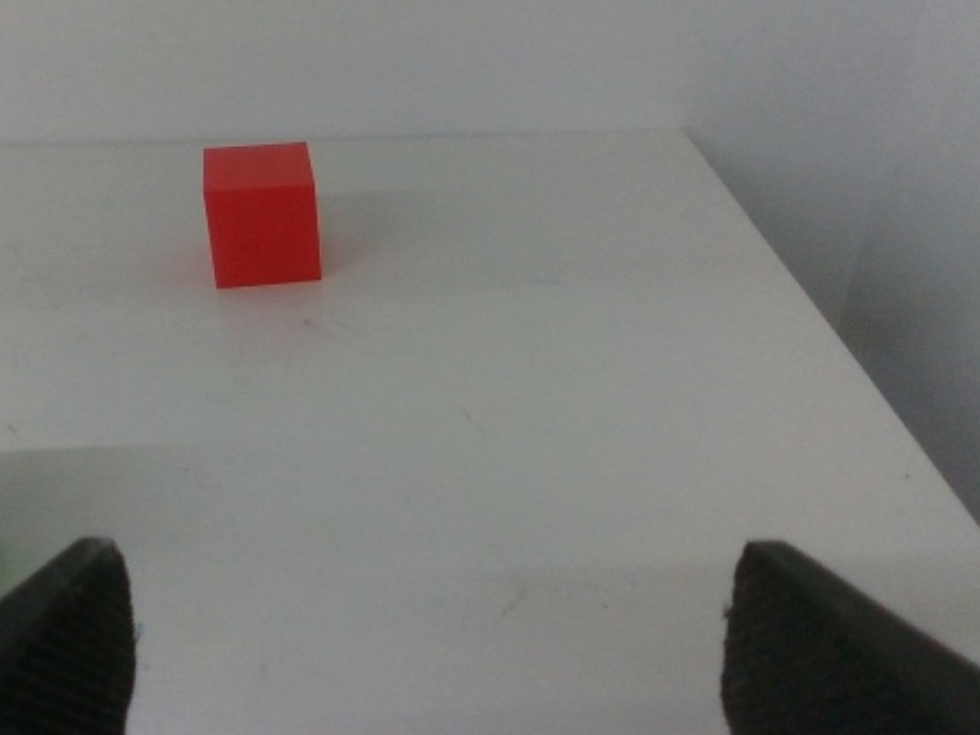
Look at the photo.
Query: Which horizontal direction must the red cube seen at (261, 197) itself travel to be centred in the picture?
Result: right
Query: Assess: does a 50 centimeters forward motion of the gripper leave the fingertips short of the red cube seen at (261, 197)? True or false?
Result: false
